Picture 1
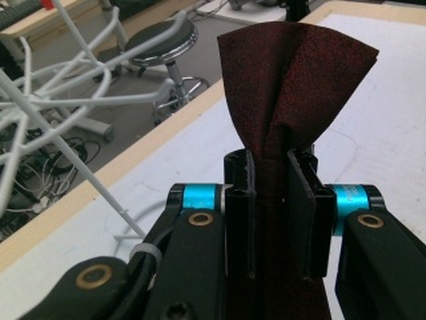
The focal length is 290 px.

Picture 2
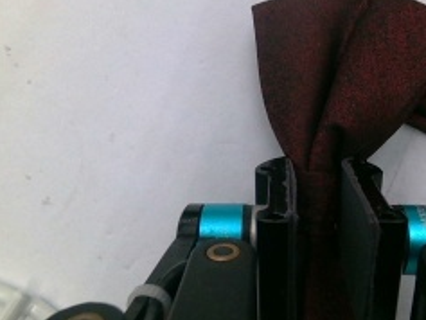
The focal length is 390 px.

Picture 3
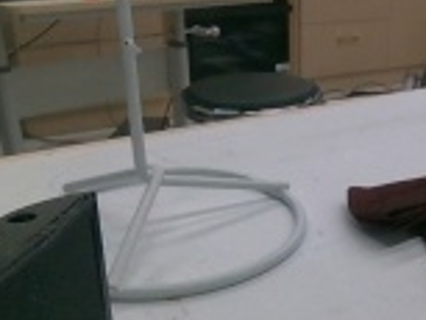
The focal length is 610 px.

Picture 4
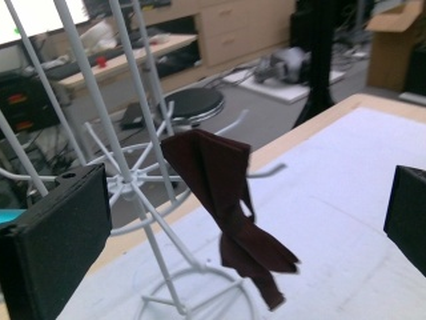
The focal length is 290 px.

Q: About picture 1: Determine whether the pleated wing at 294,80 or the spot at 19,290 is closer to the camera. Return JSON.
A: {"result": "pleated wing at 294,80"}
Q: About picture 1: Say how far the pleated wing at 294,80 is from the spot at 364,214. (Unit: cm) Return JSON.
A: {"result_cm": 4.6}
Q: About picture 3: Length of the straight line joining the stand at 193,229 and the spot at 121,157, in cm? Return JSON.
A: {"result_cm": 12.3}
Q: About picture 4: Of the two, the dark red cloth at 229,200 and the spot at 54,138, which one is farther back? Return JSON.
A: {"result": "spot at 54,138"}
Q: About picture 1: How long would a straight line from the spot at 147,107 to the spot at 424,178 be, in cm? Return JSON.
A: {"result_cm": 163.8}
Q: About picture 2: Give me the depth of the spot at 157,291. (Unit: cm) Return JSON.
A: {"result_cm": 6.6}
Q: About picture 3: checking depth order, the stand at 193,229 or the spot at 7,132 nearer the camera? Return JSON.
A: {"result": "stand at 193,229"}
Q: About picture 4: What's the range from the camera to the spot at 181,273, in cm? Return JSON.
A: {"result_cm": 36.8}
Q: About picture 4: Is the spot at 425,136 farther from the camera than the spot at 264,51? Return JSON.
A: {"result": false}
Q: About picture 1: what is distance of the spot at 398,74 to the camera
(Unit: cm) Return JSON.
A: {"result_cm": 41.9}
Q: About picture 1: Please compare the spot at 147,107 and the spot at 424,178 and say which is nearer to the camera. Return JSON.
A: {"result": "spot at 424,178"}
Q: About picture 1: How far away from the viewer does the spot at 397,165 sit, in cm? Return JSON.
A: {"result_cm": 31.5}
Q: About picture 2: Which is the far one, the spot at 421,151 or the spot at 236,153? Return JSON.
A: {"result": "spot at 236,153"}
